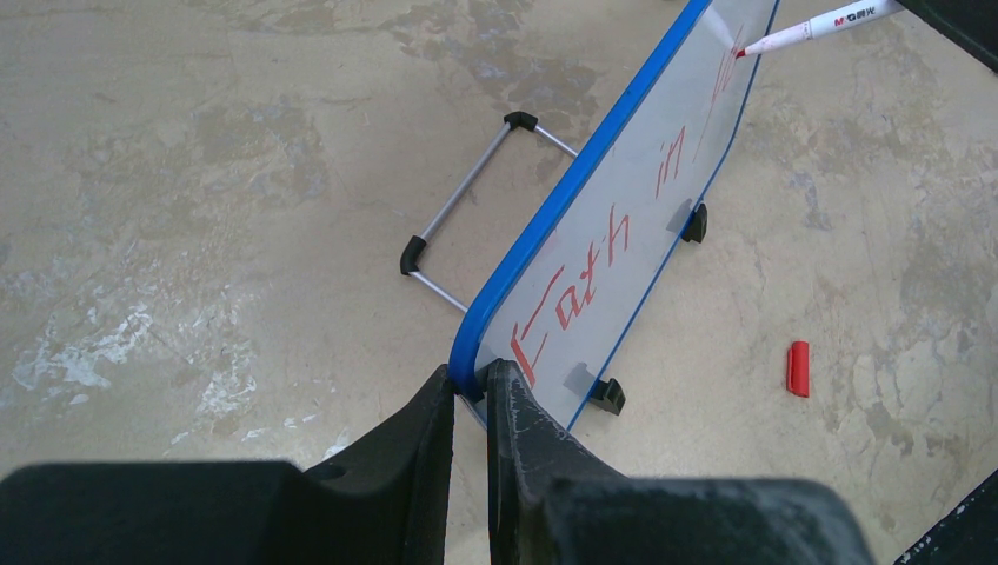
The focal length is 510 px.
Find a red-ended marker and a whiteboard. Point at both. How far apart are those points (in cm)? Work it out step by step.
Red-ended marker: at (798, 364), depth: about 37.7 cm
Whiteboard: at (563, 294), depth: about 16.8 cm
Offset in the image plane: about 20.8 cm
Depth offset = 37.7 - 16.8 = 20.9 cm
Distance = sqrt(offset in the image plane^2 + depth offset^2) = sqrt(20.8^2 + 20.9^2) = 29.5 cm
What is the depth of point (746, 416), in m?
0.362
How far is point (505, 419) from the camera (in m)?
0.097
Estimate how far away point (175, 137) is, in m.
0.314
